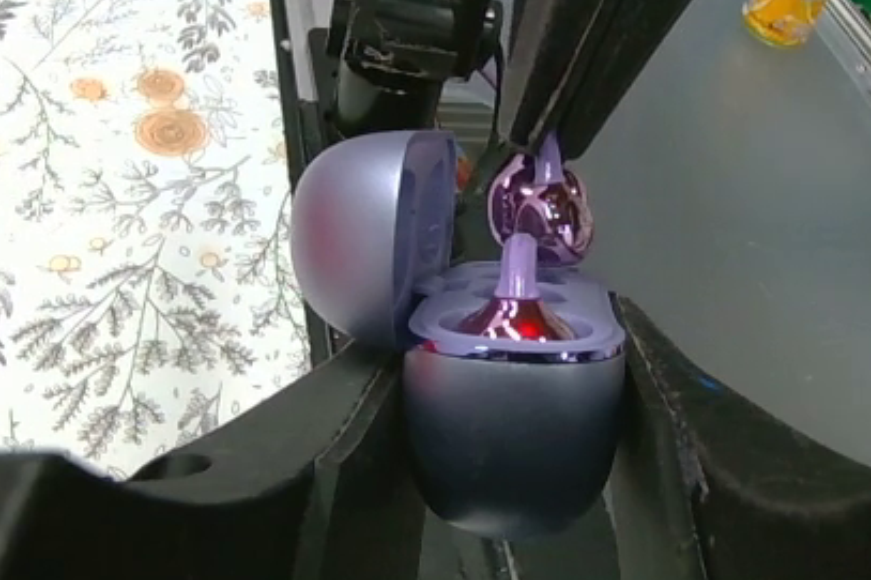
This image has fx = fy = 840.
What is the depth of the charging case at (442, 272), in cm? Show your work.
Physical size ≈ 5.2 cm
Endpoints: (362, 138), (584, 511)
Size in pixels = √((584 - 362)² + (511 - 138)²) = 434 px
Depth = focal length × physical size / size in pixels = 840 × 5.2 / 434 = 10.1 cm
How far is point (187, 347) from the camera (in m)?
0.399
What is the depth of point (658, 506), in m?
0.091
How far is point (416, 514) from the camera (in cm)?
12.3
